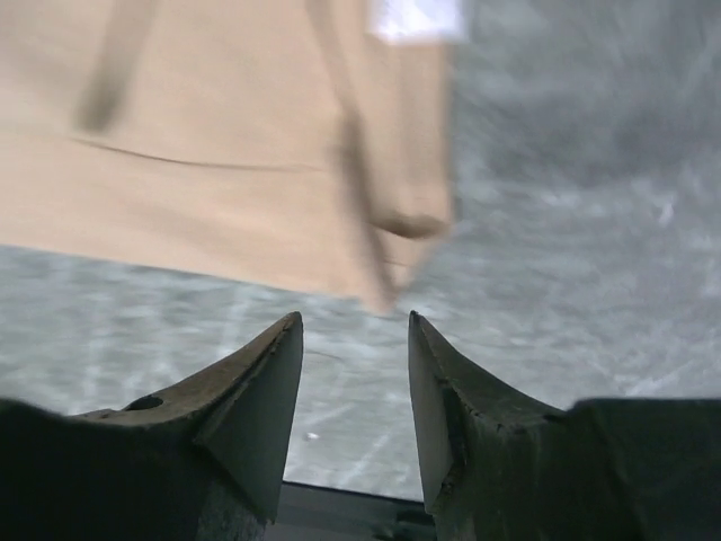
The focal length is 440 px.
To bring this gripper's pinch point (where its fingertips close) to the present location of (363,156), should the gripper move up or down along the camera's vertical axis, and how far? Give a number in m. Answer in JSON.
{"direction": "up", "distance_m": 0.067}

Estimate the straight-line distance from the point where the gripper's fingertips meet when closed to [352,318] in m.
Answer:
0.101

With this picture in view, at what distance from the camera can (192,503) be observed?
6.3cm

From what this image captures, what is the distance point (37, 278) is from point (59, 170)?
0.286 feet

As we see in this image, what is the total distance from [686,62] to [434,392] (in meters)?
0.155

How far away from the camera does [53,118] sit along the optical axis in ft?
0.656

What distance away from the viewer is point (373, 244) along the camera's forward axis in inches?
8.59

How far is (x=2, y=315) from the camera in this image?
290 mm

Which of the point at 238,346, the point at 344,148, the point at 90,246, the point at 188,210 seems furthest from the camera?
the point at 238,346

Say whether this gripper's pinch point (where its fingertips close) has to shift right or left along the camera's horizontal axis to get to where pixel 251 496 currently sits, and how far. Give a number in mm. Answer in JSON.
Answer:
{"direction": "left", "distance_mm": 19}

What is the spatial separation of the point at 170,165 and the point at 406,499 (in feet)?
1.028

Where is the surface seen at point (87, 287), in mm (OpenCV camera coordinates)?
(-170, 12, 264)

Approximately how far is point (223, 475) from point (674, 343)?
0.244 metres

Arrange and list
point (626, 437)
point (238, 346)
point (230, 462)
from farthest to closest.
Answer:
1. point (238, 346)
2. point (230, 462)
3. point (626, 437)

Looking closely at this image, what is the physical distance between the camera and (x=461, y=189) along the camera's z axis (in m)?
0.196

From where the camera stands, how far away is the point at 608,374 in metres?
0.251

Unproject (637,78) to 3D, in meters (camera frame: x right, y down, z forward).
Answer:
(0.098, -0.070, 0.160)

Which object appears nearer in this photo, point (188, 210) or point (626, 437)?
point (626, 437)

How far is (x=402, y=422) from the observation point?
30.2 centimetres

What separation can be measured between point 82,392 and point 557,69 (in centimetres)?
37.5

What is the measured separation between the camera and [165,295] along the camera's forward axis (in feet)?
0.849

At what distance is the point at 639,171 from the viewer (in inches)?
7.11

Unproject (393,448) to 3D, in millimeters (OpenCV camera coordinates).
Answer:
(18, 131, 322)

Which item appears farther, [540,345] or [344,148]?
[540,345]

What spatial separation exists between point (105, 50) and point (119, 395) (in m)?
0.250

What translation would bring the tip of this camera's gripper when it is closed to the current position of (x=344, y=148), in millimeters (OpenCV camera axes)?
(-6, -70, 42)

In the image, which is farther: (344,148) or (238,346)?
(238,346)
